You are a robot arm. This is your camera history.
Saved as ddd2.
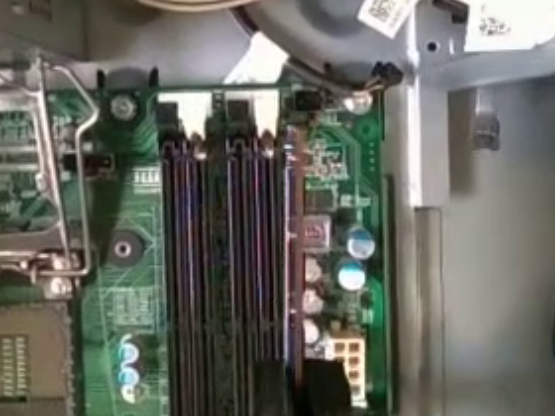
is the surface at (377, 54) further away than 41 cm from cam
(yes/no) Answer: No
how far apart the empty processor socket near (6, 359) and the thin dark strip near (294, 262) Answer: 9.5 cm
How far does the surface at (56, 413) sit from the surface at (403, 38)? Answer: 16.0 cm
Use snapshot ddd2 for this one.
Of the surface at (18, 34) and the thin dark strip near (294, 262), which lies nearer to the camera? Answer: The surface at (18, 34)
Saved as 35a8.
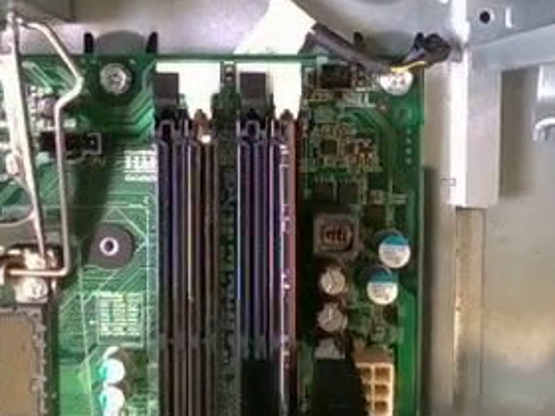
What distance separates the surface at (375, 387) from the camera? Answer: 20.1 cm
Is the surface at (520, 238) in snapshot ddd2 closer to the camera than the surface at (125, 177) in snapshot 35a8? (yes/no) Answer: No
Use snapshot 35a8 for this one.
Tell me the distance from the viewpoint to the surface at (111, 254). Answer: 20.4 cm
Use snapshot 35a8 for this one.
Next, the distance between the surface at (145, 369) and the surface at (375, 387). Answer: 6.0 cm
